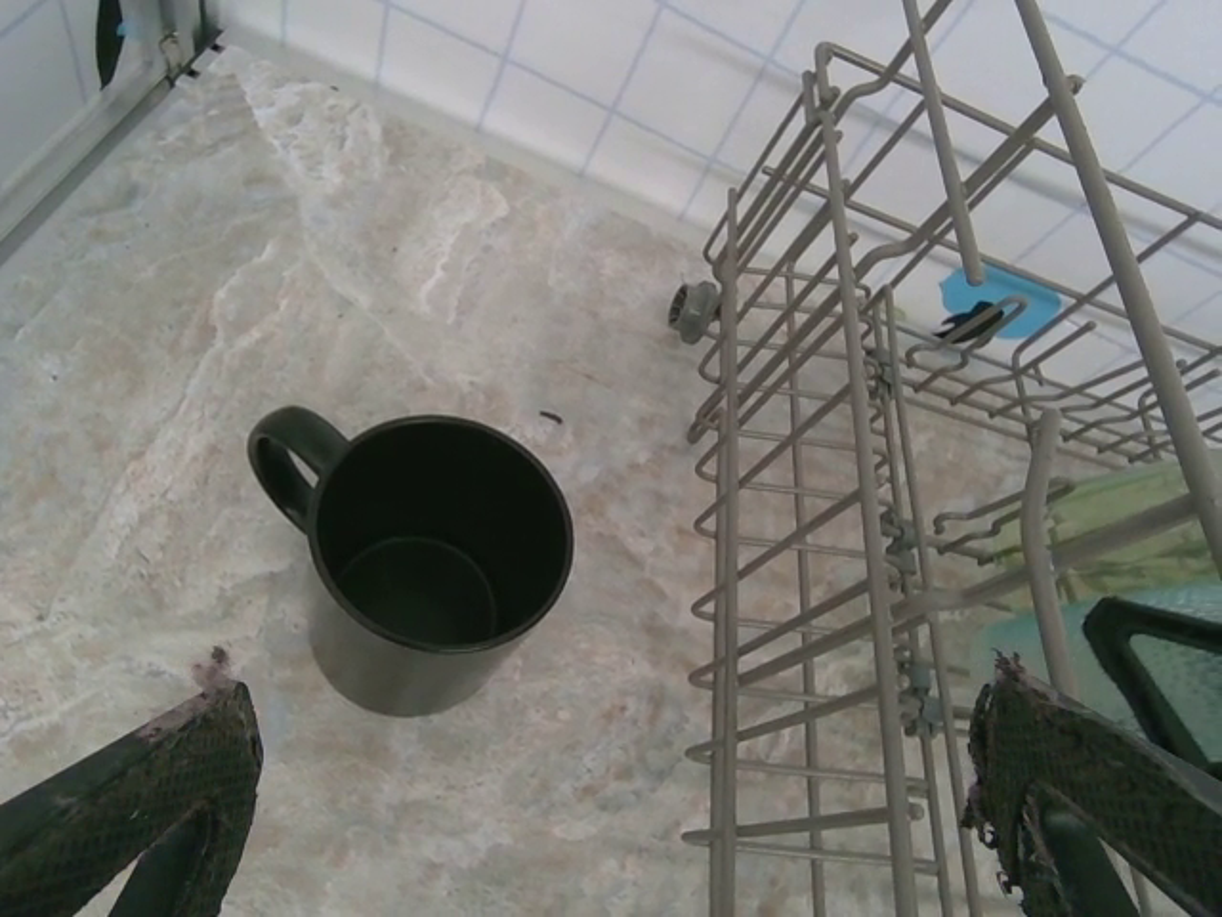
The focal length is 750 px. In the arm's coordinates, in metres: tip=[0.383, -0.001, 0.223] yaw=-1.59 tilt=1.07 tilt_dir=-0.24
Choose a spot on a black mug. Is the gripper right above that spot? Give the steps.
Black mug: at (430, 562)
Going straight down, the gripper lands at: (404, 848)
Gap right in the picture ≈ -0.004 m
Gap up in the picture ≈ 0.109 m
Picture right, in the arm's axes = (cos(yaw), sin(yaw)) = (cos(-1.59), sin(-1.59)) = (-0.019, -1.000)
Picture up, in the arm's axes = (-sin(yaw), cos(yaw)) = (1.000, -0.019)
Move = gap right * picture right + gap up * picture up = -0.004 * (-0.019, -1.000) + 0.109 * (1.000, -0.019) = (0.109, 0.002) m
New position = tip + move = (0.383, -0.001) + (0.109, 0.002) = (0.492, 0.001) m
Length of the move = sqrt(0.109^2 + 0.002^2) = 0.109 m
Lined up (within 0.02 m)? 0.109 >= 0.02, so no
